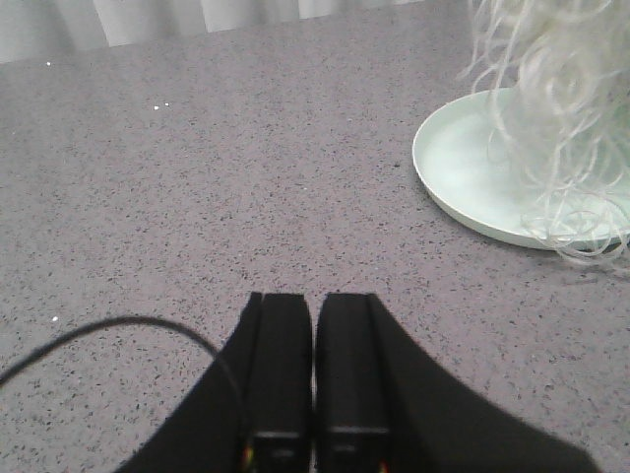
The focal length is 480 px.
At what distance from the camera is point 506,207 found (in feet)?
1.132

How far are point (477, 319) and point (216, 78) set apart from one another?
0.402 m

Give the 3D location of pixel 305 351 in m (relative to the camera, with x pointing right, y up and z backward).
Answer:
(-0.002, -0.026, -0.092)

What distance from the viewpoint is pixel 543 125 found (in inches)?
12.44

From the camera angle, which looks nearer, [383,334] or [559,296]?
[383,334]

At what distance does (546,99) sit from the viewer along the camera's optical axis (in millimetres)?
303

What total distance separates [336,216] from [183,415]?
295 mm

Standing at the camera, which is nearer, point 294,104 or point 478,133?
point 478,133

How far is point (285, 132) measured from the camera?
45.4 centimetres

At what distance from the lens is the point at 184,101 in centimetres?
52.1

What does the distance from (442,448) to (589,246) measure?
0.287 meters

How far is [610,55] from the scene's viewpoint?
0.271 meters

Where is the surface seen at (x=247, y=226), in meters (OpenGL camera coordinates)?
(-0.052, -0.009, -0.366)

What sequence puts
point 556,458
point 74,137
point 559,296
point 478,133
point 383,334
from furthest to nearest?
point 74,137 → point 478,133 → point 559,296 → point 383,334 → point 556,458

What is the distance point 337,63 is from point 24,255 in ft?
1.189

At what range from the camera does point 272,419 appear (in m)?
0.075

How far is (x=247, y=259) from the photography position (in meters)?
0.341

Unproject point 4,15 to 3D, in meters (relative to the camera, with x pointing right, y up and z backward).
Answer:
(-0.398, 0.255, -0.620)

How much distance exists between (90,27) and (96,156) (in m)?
0.289

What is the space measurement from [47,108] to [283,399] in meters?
0.565

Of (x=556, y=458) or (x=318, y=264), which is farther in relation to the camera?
(x=318, y=264)

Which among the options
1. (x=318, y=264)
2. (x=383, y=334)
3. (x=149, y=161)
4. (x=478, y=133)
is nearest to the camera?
(x=383, y=334)

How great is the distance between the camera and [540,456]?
60 mm
